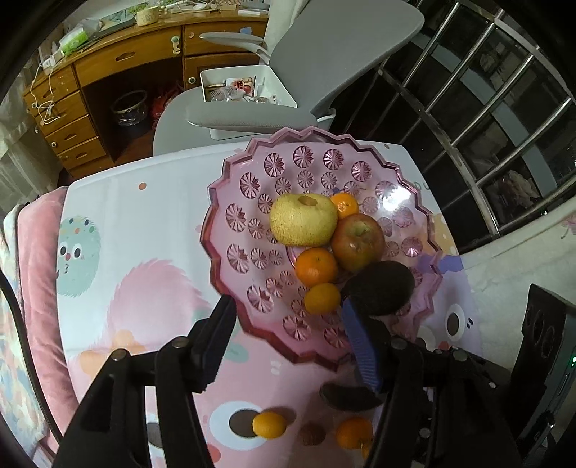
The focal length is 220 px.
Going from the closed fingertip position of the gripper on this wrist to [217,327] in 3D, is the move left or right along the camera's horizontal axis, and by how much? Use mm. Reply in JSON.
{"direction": "left", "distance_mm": 30}

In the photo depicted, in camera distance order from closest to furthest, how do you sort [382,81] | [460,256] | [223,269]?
[223,269] → [460,256] → [382,81]

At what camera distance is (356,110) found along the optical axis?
67.3cm

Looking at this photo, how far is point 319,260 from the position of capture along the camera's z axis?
0.23 metres

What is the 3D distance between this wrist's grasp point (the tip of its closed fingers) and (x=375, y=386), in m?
0.08

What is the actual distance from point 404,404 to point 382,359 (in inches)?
0.96

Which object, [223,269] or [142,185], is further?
[142,185]

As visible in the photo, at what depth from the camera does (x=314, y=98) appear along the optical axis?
1.400ft

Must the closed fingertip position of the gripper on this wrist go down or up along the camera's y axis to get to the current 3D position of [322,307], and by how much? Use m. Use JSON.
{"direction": "down", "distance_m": 0.026}

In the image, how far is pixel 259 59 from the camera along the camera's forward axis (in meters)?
0.70

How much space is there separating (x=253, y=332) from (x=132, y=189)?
0.25m

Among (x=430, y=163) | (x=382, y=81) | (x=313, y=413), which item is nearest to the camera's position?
(x=313, y=413)

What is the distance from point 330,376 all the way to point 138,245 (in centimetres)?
27.5

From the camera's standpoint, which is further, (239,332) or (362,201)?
(362,201)

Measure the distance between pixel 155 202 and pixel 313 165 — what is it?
0.698 feet

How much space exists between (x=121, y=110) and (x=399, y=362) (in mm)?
1415

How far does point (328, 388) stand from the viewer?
0.20m

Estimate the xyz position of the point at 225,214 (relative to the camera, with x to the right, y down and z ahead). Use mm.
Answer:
(-59, -28, 206)

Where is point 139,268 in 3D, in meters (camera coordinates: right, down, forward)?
(-0.172, 0.028, 0.217)

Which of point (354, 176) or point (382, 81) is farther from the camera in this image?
point (382, 81)

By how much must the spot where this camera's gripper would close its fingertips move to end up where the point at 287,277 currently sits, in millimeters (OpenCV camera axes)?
(1, 2, 113)

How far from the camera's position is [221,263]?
0.18 m

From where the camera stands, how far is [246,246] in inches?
8.70

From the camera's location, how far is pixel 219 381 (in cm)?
19.5

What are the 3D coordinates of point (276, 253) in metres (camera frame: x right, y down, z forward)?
(-0.012, 0.011, 0.250)

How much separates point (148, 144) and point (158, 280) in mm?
1203

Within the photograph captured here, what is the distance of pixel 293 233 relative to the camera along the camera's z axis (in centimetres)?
21.4
